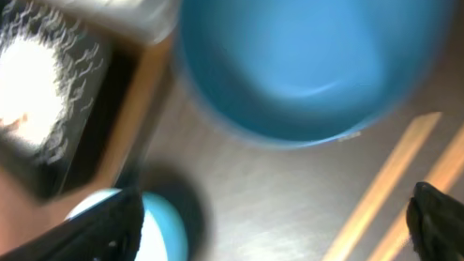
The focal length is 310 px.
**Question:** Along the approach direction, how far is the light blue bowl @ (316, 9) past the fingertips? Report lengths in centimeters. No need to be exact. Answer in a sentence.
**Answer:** Ignoring sideways offset, the light blue bowl @ (316, 9) is ahead of the fingertips along the approach axis by 20 centimeters.

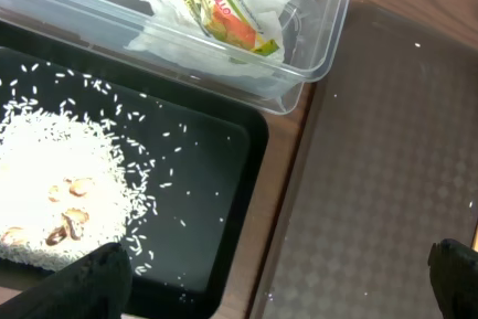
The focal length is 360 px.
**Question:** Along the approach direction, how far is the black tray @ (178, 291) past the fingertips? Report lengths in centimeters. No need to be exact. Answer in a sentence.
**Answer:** Ignoring sideways offset, the black tray @ (178, 291) is ahead of the fingertips along the approach axis by 15 centimeters.

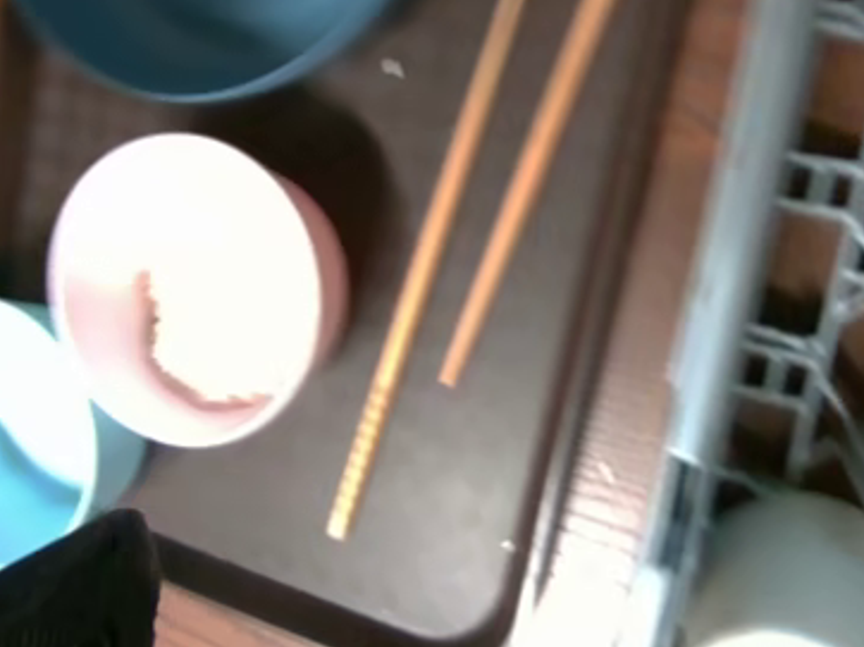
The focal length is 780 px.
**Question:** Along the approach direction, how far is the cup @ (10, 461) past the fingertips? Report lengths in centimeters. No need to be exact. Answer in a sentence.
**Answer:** Ignoring sideways offset, the cup @ (10, 461) is ahead of the fingertips along the approach axis by 23 centimeters.

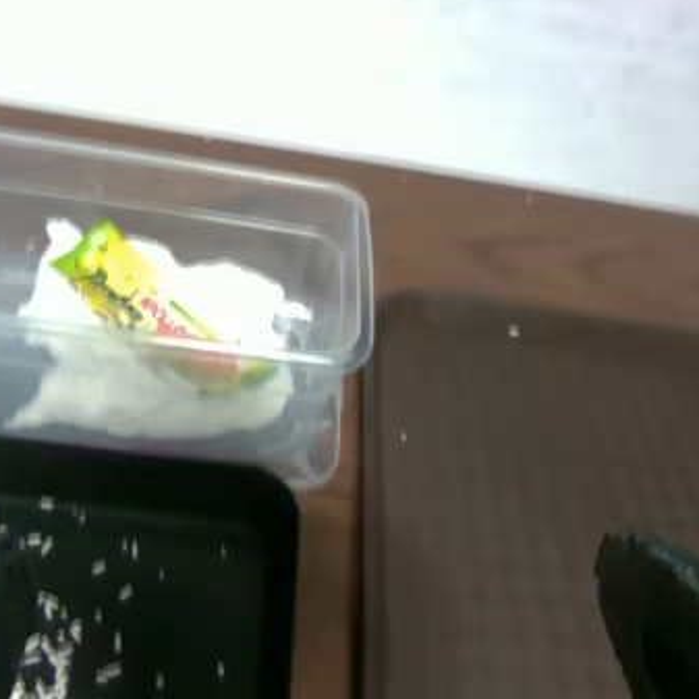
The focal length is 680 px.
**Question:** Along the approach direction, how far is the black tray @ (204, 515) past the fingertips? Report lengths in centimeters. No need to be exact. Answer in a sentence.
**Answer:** Ignoring sideways offset, the black tray @ (204, 515) is ahead of the fingertips along the approach axis by 19 centimeters.

